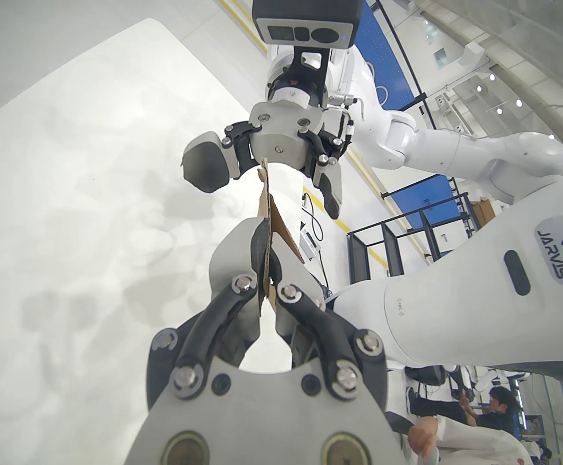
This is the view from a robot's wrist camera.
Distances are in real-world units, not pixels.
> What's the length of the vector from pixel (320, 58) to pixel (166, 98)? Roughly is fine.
0.35 m
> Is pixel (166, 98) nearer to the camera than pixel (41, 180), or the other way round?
pixel (41, 180)
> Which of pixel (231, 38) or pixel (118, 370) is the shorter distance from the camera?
pixel (118, 370)
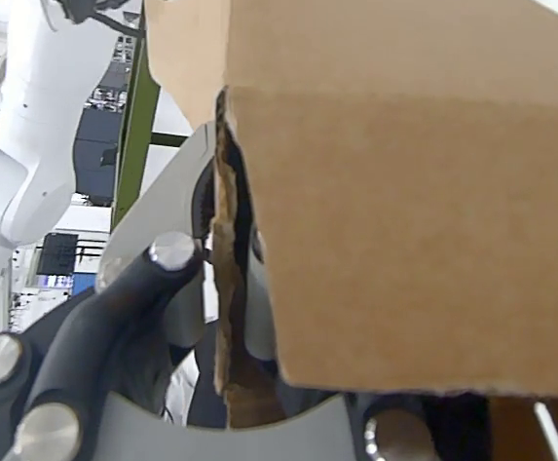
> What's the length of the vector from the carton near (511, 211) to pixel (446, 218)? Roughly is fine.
0.01 m
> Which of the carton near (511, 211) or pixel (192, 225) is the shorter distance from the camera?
the carton near (511, 211)
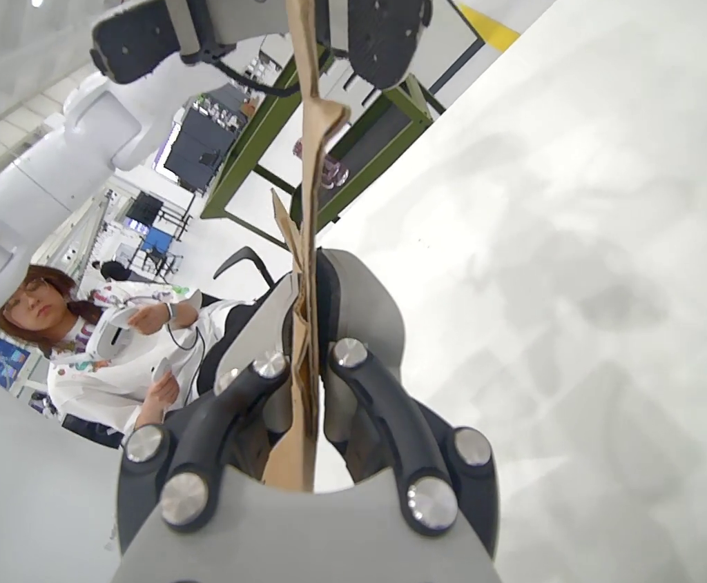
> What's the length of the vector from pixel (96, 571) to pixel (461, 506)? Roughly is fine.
0.50 m
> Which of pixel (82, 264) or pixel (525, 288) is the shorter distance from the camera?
pixel (525, 288)
